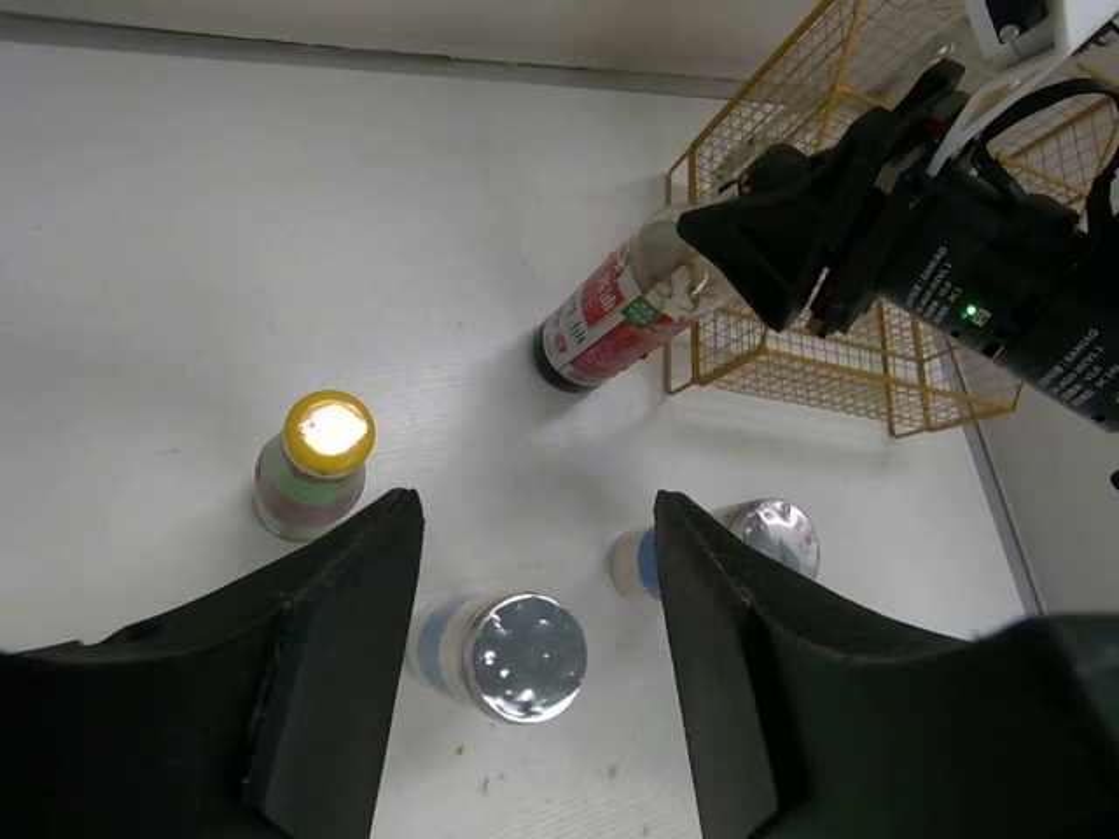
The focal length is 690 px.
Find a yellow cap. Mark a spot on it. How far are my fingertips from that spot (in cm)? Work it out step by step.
Where the fingertips would meet: at (537, 504), depth: about 14.9 cm
Yellow cap: at (327, 427), depth: about 25.7 cm
Ahead = object depth - fingertip depth = 25.7 - 14.9 = 10.8 cm
Right of the fingertips: about -8.3 cm
Down from the fingertips: about -1.7 cm
Straight-line distance = sqrt(ahead^2 + right^2 + down^2) = sqrt(10.8^2 + (-8.3)^2 + (-1.7)^2) = 13.7 cm
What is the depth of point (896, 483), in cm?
63.6
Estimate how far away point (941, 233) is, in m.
0.26
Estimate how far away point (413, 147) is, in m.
0.52
